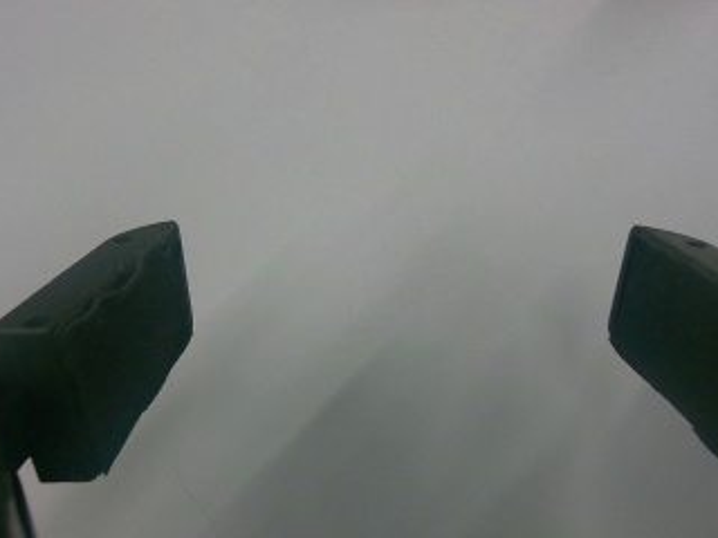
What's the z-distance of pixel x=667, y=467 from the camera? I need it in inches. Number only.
4.0

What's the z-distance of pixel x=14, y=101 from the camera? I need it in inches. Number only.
8.7

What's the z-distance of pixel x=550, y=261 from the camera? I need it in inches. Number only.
5.3

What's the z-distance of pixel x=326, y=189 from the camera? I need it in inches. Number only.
6.4

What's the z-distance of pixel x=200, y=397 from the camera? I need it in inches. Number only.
5.0

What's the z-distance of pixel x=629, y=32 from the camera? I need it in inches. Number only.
7.2

